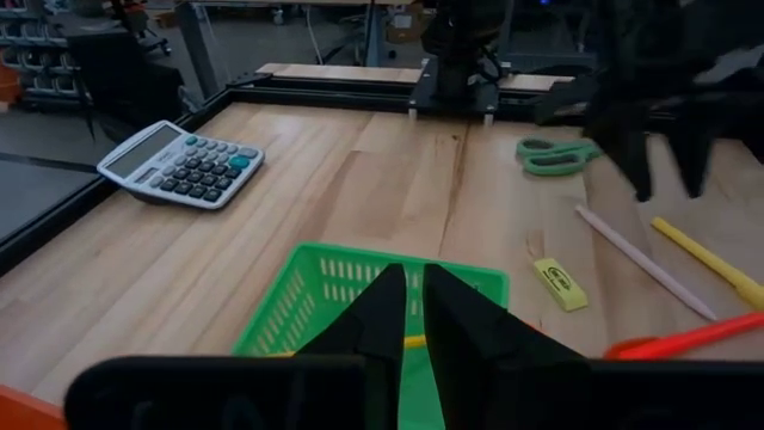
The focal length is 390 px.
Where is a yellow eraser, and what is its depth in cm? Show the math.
Pixel: (568, 294)
Edges: (542, 259), (578, 307)
Size in the image = √((578 − 542)² + (307 − 259)²) = 60 px
True size ≈ 4.7 cm
Distance from the camera = focal length × true size ÷ size in the image = 390 × 4.7 ÷ 60 = 30.6 cm
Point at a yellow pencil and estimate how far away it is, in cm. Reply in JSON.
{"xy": [746, 286], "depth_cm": 29.3}
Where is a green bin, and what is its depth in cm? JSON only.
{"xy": [327, 272], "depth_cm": 29.0}
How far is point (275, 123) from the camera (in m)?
0.565
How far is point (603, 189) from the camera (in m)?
0.409
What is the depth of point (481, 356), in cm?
6.2
